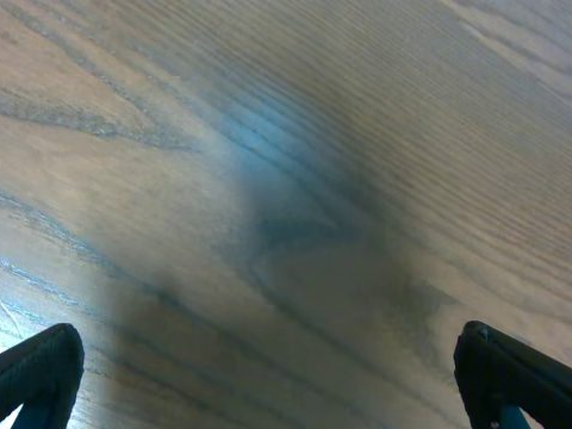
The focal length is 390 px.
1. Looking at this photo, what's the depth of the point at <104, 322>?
~146 millimetres
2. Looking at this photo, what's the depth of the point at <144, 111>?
~170 millimetres
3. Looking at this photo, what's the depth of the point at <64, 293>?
~143 millimetres
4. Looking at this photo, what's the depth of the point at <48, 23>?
~162 millimetres
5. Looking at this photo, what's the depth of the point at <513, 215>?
~244 millimetres
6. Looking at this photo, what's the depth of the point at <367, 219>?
~203 millimetres
